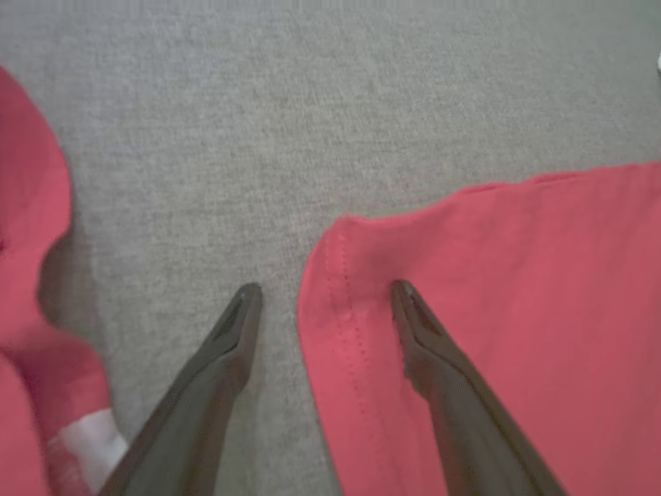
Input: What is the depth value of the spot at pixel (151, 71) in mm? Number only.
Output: 108
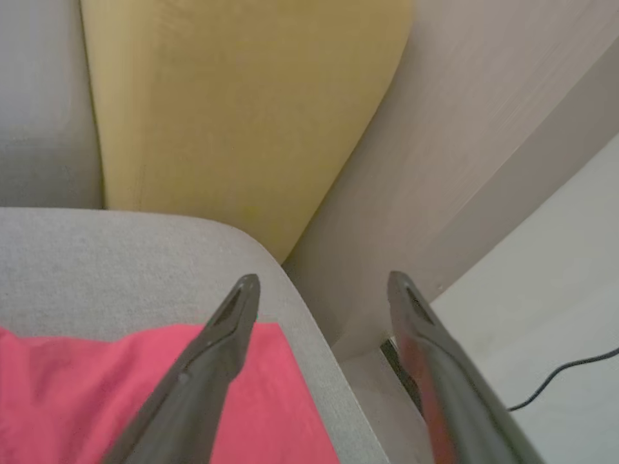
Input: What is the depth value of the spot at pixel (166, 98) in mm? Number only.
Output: 338
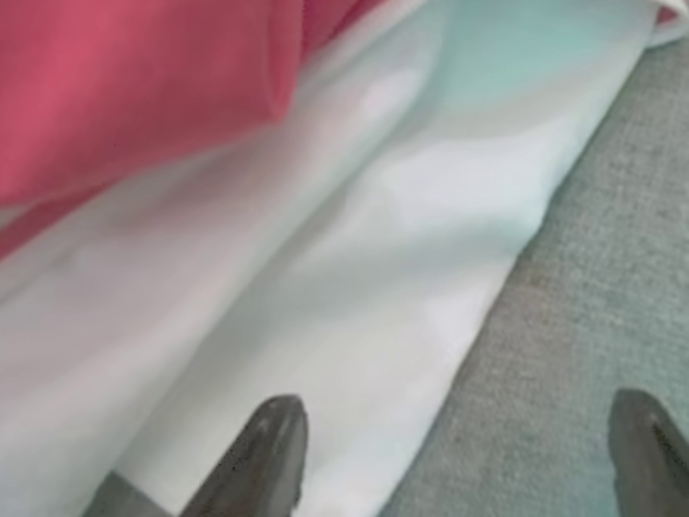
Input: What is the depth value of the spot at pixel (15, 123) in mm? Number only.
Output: 97
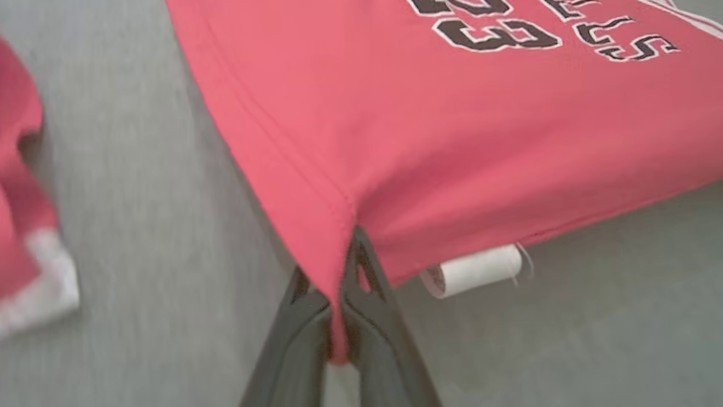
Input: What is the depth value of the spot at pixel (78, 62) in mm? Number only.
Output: 178
